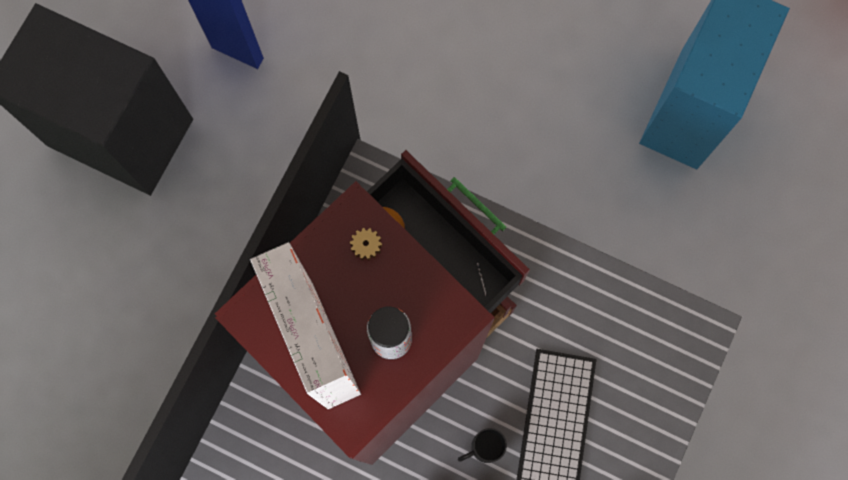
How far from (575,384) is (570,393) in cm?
2.2

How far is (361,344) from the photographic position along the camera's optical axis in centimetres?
169.7

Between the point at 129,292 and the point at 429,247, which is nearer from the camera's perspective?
the point at 429,247

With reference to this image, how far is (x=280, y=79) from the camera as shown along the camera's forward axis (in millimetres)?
3211

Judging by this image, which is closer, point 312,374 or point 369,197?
point 312,374

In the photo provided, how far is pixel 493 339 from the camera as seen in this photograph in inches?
90.56

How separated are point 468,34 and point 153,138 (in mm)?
994

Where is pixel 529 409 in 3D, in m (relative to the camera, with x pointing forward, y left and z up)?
(2.253, -0.223, -0.359)

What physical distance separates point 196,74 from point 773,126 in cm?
173.9

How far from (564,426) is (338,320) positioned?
738 mm

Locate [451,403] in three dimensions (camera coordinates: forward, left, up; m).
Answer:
(2.270, -0.059, -0.349)

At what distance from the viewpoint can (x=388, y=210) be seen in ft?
5.907

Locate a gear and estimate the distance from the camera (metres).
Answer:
[364, 239], 1.715 metres

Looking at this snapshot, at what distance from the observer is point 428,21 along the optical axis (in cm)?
325.1

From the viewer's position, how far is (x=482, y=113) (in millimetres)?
3185

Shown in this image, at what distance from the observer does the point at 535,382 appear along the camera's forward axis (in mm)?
2266

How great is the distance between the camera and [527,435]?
2.241 metres

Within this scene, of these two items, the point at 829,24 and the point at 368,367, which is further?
the point at 829,24

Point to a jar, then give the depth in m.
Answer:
[389, 332], 1.559 m
